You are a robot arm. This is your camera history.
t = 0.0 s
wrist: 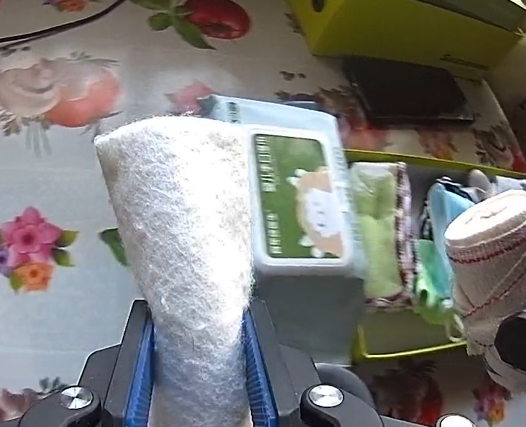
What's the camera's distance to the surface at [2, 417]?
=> Roughly 7.8in.
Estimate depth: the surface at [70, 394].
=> Roughly 3.0in.
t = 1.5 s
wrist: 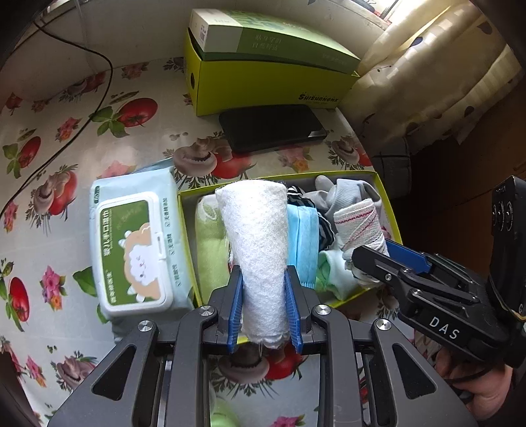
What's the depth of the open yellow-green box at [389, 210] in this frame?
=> Roughly 10.3in.
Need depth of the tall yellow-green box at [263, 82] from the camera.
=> Roughly 9.2in.
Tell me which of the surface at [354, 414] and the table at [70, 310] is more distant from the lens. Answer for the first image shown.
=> The table at [70, 310].
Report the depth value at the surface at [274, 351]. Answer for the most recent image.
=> Roughly 7.7in.
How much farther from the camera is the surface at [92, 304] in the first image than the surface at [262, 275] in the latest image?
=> 5.5in.
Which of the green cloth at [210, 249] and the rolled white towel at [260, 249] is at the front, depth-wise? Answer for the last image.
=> The rolled white towel.
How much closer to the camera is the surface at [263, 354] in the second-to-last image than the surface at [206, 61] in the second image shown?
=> 2.9in.
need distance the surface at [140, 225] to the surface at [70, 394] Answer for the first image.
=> Roughly 2.0in.
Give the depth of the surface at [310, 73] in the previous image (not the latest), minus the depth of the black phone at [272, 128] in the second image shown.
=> 4.9in.
